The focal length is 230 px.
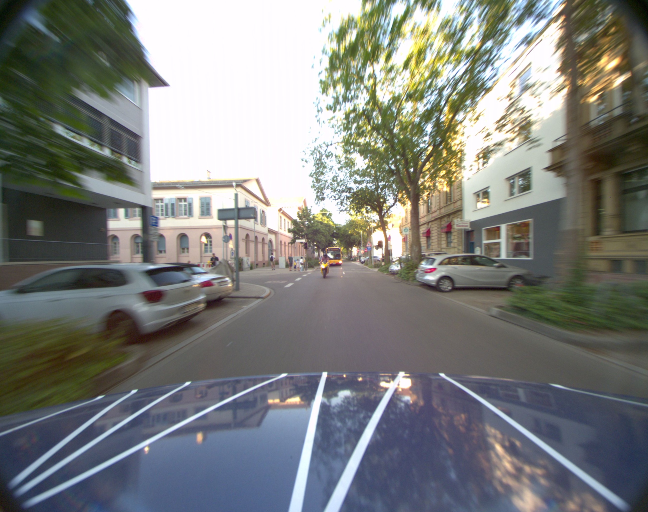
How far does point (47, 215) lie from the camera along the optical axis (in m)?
9.44

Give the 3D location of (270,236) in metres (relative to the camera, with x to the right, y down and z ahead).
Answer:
(-8.23, -3.32, 34.32)

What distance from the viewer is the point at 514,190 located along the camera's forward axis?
1400 cm

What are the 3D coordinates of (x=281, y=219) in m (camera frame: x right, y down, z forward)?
(-7.73, -6.90, 39.91)

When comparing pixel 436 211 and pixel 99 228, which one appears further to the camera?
pixel 436 211

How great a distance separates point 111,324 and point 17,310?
1.71m

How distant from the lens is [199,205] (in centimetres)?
2284

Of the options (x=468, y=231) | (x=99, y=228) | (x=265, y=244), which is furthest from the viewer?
(x=265, y=244)

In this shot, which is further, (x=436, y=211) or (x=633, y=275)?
(x=436, y=211)

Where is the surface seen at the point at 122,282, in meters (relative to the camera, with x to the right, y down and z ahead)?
(-3.61, 0.43, 4.05)

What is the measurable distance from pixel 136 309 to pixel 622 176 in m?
15.3

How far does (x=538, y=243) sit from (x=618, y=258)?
3.61 m

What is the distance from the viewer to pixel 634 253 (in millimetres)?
7866

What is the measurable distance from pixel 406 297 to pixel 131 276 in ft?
27.0

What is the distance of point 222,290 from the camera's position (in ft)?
23.5

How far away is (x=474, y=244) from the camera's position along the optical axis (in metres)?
18.2

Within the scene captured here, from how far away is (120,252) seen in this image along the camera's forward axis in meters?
23.4

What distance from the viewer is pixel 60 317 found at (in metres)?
3.84

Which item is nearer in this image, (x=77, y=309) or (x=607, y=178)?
(x=77, y=309)

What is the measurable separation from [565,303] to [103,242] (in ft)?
58.1

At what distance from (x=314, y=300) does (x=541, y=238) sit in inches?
479

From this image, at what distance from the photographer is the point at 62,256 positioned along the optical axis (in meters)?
8.00

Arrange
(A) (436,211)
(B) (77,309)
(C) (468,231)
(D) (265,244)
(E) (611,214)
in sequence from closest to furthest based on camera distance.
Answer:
1. (B) (77,309)
2. (E) (611,214)
3. (C) (468,231)
4. (A) (436,211)
5. (D) (265,244)
